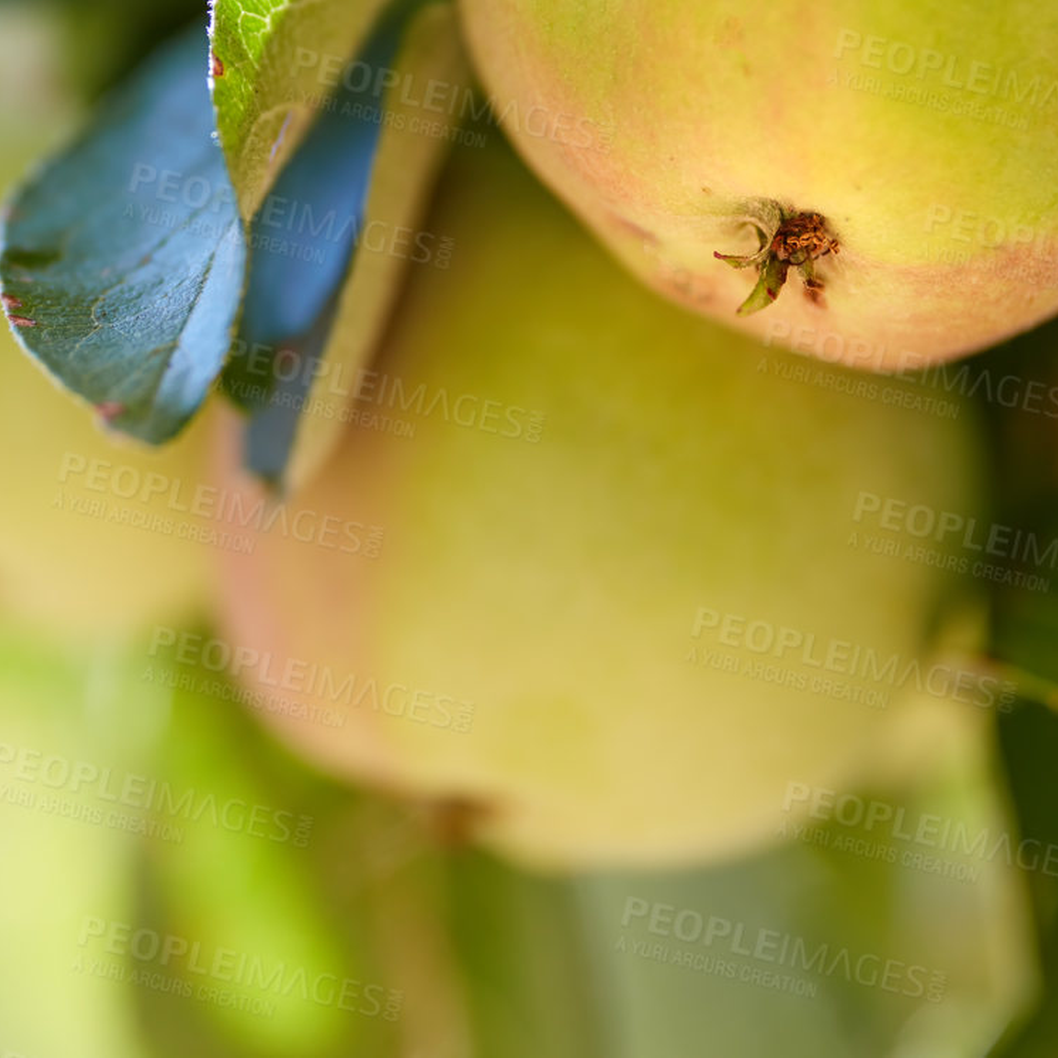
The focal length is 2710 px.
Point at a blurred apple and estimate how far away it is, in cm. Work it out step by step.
Position in the image: (603, 555)
Edge pixels: (227, 555), (935, 607)
Size in pixels = √((935 − 227)² + (607 − 555)²) = 710 px
True size ≈ 7.6 cm
Depth = focal length × true size ÷ size in pixels = 2710 × 7.6 ÷ 710 = 29.0 cm
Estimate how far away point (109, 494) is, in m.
0.328
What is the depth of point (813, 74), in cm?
22.2
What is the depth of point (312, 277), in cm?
25.8
